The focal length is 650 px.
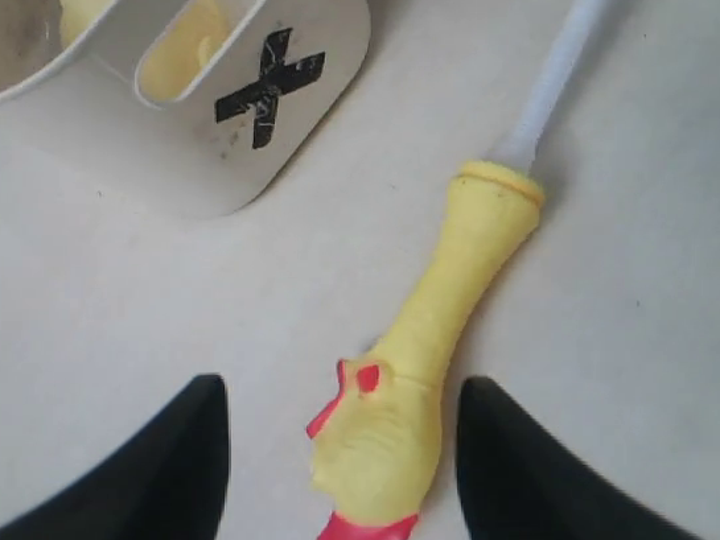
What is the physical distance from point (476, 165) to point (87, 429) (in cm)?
22.9

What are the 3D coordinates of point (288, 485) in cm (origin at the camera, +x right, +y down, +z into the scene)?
(-3.1, 9.3, 28.7)

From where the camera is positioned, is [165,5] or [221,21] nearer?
[165,5]

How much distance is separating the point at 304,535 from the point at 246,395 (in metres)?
0.066

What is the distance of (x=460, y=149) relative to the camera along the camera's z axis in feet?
1.009

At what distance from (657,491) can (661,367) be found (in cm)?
4.5

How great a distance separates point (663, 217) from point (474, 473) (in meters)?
0.202

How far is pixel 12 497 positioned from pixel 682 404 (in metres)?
0.311

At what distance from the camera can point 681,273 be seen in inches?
10.33

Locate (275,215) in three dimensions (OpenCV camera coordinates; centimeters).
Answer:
(-4.3, -2.8, 32.9)

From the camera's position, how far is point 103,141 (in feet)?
0.799

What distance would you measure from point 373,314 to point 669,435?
125 millimetres

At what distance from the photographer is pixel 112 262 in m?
0.353

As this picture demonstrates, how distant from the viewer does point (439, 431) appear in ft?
0.826

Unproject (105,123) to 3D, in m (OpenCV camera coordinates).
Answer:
(-0.093, -0.053, 0.233)

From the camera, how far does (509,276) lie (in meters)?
0.283

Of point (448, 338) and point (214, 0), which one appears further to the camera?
point (214, 0)

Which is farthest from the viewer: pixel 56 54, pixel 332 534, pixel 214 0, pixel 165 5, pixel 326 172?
pixel 56 54

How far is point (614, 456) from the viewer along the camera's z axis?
0.824 ft

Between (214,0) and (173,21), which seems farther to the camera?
(214,0)

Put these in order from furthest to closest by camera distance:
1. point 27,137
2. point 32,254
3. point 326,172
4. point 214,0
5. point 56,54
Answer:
point 56,54, point 32,254, point 214,0, point 326,172, point 27,137

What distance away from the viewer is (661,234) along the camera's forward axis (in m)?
0.269

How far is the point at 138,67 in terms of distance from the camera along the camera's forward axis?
0.725ft
